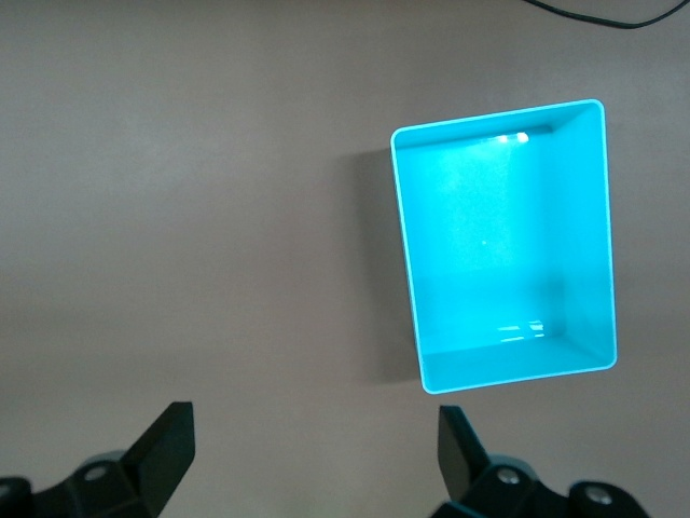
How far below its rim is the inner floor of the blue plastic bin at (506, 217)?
10.0 centimeters.

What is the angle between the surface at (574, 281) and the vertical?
19 degrees.

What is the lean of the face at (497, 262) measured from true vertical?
90 degrees.

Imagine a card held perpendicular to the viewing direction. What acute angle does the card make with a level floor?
8 degrees.

